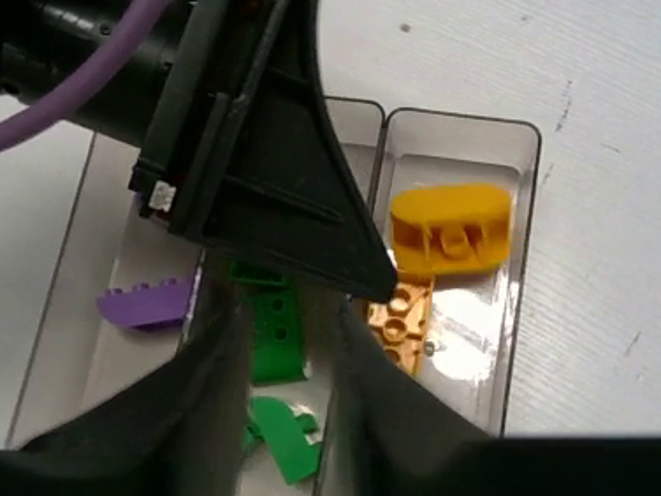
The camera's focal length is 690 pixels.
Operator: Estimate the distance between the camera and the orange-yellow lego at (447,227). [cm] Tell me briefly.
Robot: Around 35.6cm.
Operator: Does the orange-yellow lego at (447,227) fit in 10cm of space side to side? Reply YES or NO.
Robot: YES
